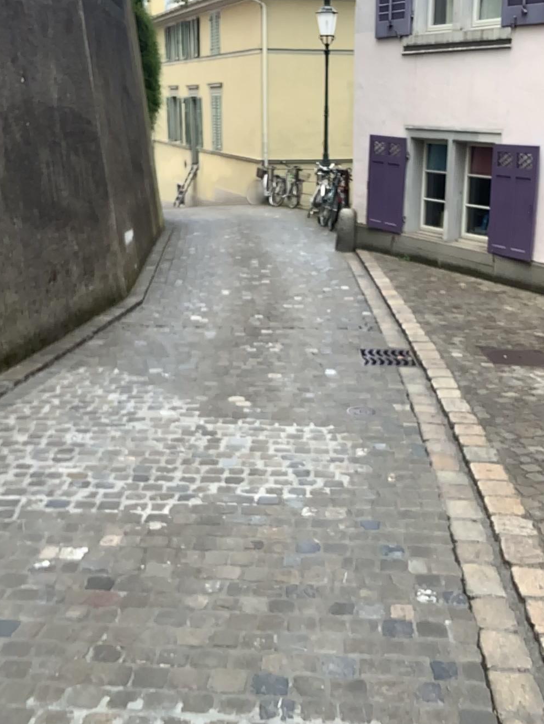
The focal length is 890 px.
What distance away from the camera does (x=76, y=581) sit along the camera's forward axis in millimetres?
3052

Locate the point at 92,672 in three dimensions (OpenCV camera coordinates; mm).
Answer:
(-503, 877, 2556)

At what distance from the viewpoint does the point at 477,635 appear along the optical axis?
9.15 feet

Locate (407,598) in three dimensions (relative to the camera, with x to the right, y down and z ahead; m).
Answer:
(0.46, 0.80, 3.01)

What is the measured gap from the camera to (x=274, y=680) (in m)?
2.54

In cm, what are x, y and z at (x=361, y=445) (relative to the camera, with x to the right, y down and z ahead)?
(45, 42, 447)

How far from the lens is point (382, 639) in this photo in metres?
2.76

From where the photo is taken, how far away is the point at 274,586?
3070 millimetres

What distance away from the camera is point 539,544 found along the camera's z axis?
3332 mm

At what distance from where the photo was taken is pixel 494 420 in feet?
15.7

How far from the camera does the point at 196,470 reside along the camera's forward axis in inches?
161

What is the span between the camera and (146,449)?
4344mm
